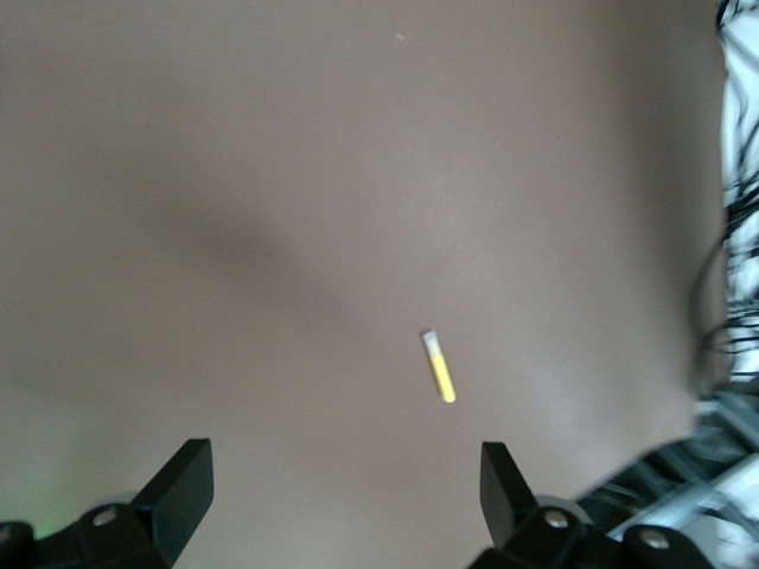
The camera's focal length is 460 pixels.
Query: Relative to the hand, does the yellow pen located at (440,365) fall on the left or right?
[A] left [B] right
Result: B
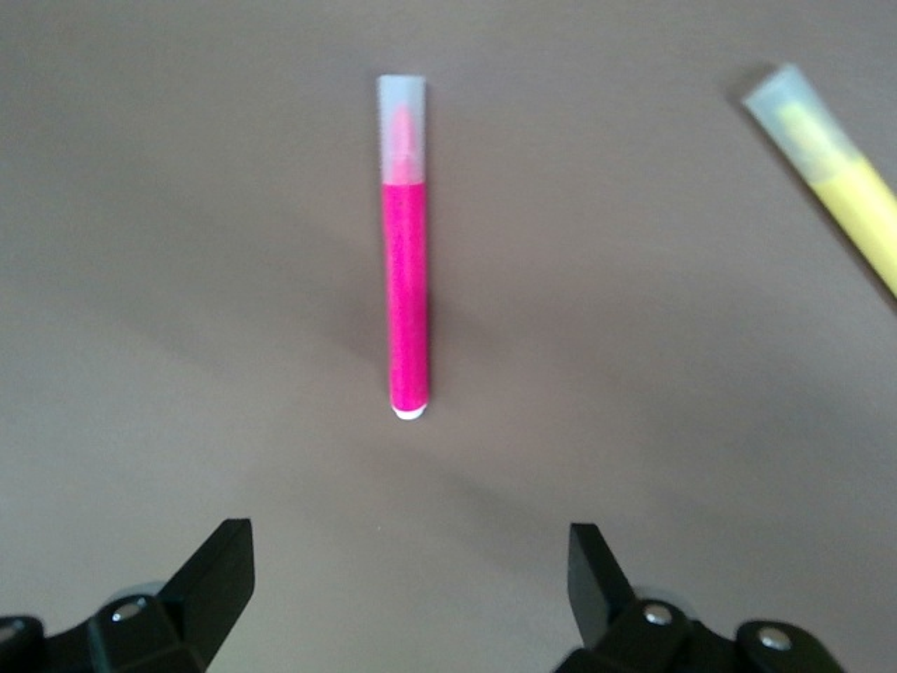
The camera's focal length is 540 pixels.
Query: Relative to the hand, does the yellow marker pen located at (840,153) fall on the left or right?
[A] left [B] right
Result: B
